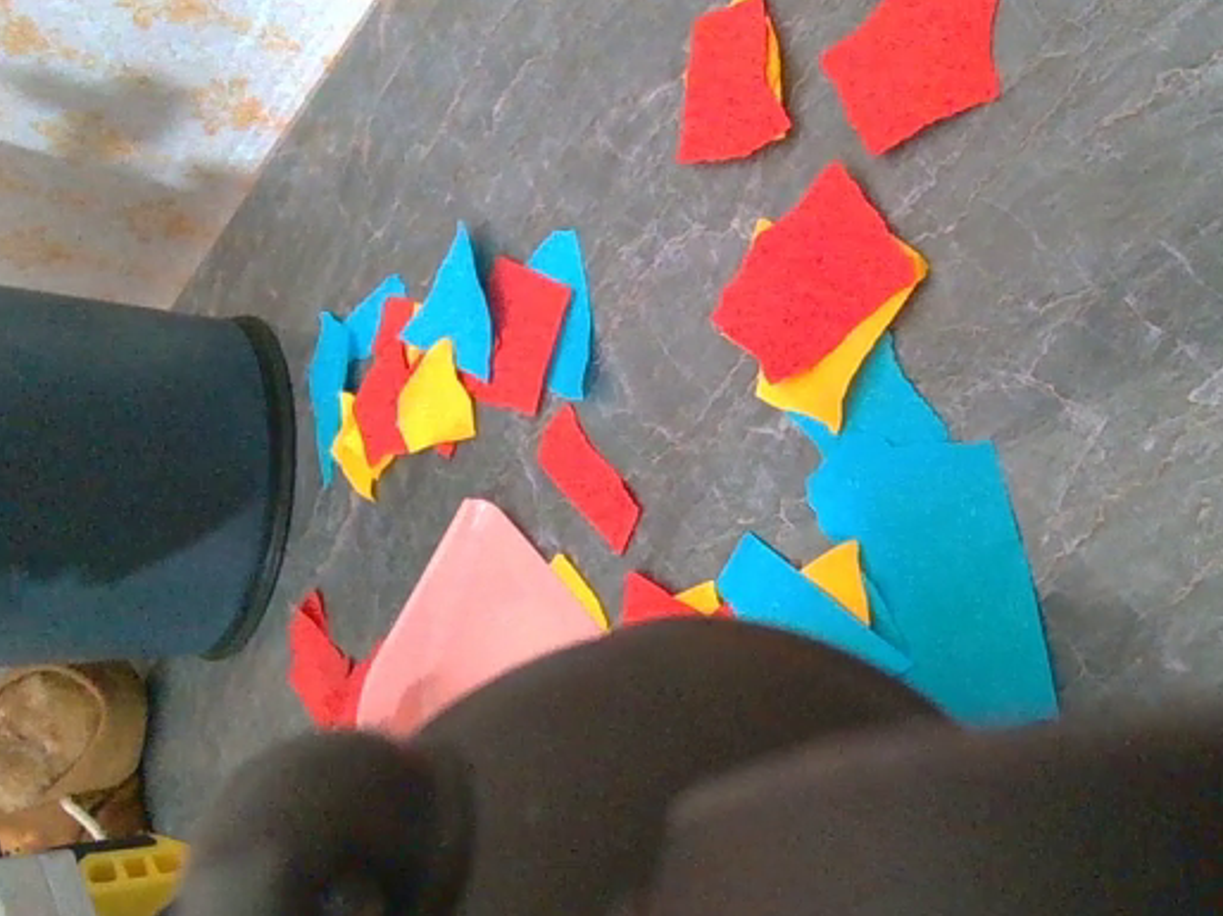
1. Which would the camera see as farther away: the paper scraps or the dark bin?
The dark bin
2. Would a ruler show the paper scraps as wider than 5 inches? Answer yes or no.
No
